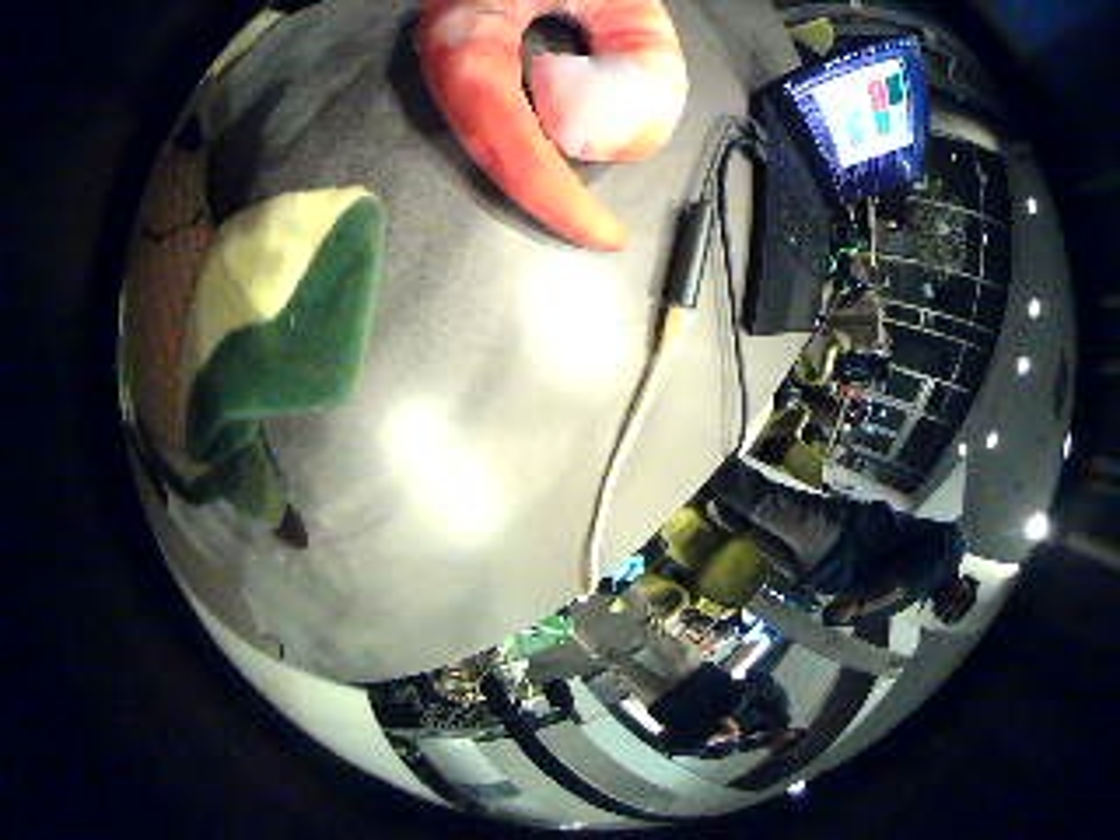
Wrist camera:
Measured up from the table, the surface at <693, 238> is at 1.6 centimeters.
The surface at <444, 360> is 0.0 centimeters above the table.
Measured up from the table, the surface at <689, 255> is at 1.5 centimeters.
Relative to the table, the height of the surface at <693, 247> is 1.7 centimeters.
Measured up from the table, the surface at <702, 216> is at 1.9 centimeters.
